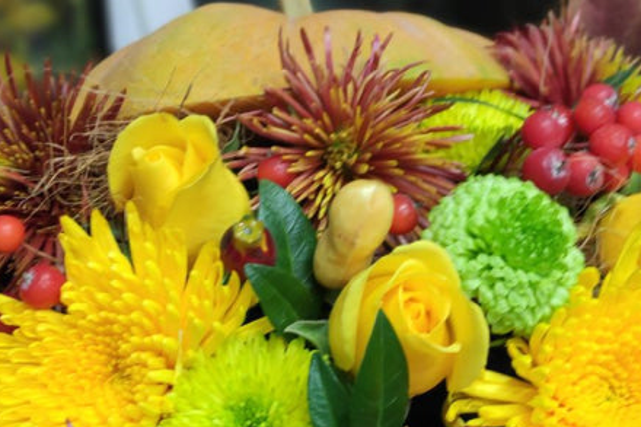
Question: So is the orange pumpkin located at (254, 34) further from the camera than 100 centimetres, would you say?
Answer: nope

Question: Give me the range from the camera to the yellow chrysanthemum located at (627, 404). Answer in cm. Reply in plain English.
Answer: About 53.1 centimetres.

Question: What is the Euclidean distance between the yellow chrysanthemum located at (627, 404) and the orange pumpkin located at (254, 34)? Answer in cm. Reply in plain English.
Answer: Estimated: 20.3 centimetres.

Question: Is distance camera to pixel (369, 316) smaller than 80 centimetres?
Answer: yep

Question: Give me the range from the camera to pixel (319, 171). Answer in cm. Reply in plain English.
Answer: I'd say 55.2 centimetres.

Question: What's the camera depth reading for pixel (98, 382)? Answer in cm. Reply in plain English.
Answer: Roughly 53.6 centimetres.

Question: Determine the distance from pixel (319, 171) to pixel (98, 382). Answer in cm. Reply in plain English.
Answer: 10.8 centimetres or so.

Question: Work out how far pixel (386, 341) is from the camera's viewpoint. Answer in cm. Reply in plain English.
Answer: I'd estimate 50.1 centimetres.

